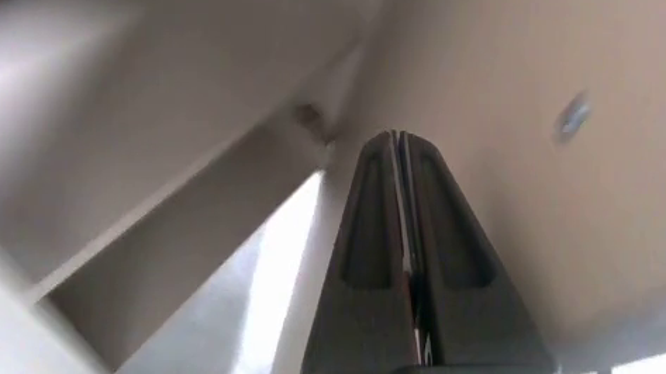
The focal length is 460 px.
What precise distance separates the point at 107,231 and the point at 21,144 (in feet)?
0.261

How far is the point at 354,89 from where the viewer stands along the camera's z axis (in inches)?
21.27

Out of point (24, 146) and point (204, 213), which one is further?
point (204, 213)

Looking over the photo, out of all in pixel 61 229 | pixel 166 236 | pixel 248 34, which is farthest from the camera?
pixel 166 236

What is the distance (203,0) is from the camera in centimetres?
41.8

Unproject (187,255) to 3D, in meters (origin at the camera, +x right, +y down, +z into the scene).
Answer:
(-0.178, 0.084, 0.584)

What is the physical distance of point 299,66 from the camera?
416mm

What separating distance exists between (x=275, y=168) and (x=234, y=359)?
28.1 cm

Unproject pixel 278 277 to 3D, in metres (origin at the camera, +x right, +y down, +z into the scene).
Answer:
(-0.086, 0.145, 0.751)

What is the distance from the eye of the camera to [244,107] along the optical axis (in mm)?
375

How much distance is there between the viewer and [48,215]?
0.289 meters

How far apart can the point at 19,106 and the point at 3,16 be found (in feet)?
0.291

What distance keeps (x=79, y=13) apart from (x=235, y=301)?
18.41 inches

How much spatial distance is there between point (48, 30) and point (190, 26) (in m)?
0.104

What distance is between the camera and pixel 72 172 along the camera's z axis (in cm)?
30.4

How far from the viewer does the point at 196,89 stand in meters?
0.368

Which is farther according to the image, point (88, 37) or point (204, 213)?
point (204, 213)

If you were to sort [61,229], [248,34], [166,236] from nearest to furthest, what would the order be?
[61,229], [248,34], [166,236]

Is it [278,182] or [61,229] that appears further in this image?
[278,182]

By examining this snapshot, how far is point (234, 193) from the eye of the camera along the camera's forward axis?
0.643m

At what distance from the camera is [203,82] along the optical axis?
0.373 m

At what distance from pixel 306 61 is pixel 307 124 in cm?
22.7

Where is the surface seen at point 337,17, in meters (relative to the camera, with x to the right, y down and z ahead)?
(0.005, -0.174, 0.467)
